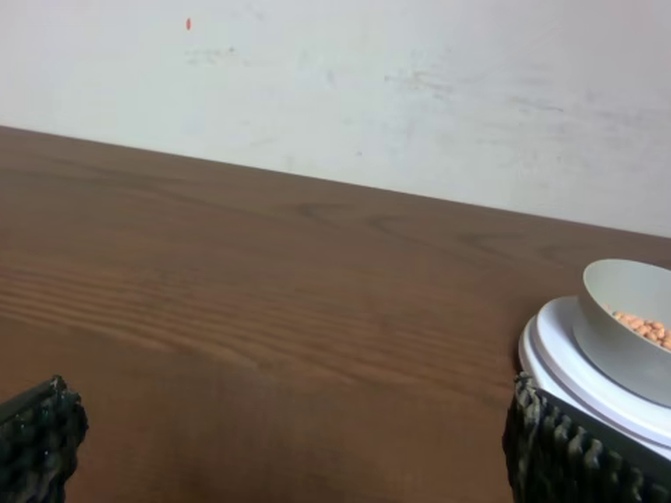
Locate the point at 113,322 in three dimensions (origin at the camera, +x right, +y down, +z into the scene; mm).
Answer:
(-165, 53, 325)

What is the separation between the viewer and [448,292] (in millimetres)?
440

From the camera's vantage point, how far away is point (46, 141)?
568mm

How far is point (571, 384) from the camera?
1.041ft

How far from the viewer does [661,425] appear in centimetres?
30.0

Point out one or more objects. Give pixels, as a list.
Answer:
- bowl [631, 324]

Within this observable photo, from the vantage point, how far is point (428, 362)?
354mm

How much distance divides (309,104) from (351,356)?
354mm

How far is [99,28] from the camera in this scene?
20.95 inches

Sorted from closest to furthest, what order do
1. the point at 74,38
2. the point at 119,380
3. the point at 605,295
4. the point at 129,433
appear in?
the point at 129,433
the point at 119,380
the point at 605,295
the point at 74,38

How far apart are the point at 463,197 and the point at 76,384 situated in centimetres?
51.6

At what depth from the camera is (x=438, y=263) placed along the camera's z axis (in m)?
0.482

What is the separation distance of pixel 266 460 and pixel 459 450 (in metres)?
0.122

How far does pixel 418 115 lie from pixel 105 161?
39.8 centimetres

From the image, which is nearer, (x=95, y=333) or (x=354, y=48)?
(x=95, y=333)

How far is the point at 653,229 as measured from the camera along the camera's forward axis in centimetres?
64.7

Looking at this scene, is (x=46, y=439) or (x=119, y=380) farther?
(x=119, y=380)

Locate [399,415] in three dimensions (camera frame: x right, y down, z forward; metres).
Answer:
(0.042, 0.109, 0.305)
